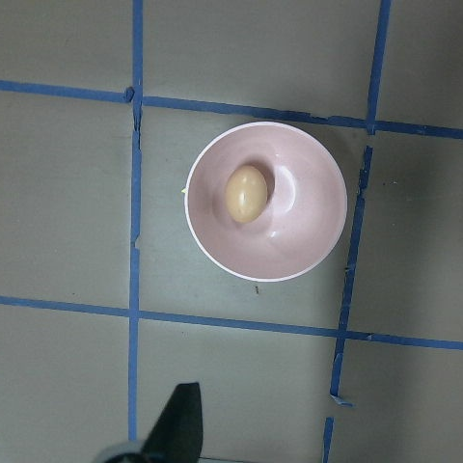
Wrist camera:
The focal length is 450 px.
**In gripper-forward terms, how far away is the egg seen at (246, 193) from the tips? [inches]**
Still 11.3 in.

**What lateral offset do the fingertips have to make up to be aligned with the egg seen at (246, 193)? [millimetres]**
Close to 67 mm left.

